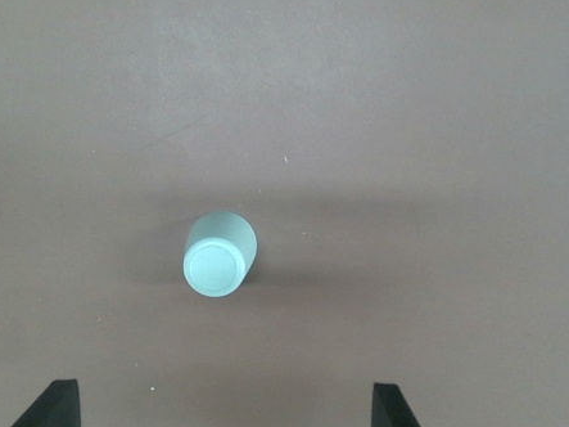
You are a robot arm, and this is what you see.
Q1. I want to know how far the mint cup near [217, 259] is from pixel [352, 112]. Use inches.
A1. 8.0 inches

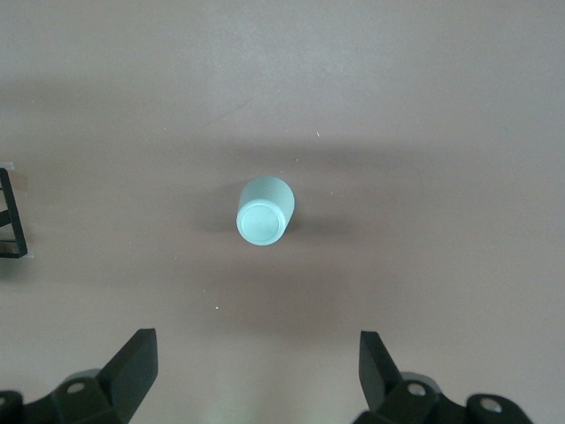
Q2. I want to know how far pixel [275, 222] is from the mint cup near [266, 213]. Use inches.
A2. 0.6 inches

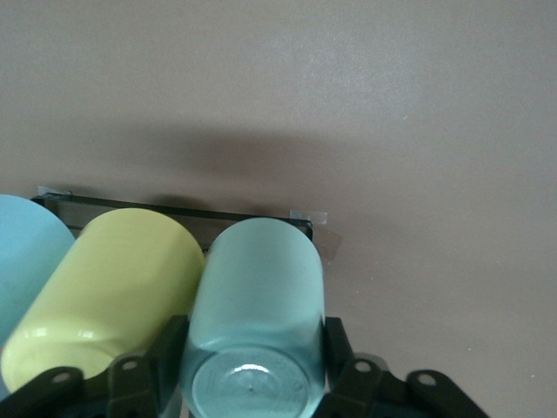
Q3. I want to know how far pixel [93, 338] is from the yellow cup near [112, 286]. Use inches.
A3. 0.8 inches

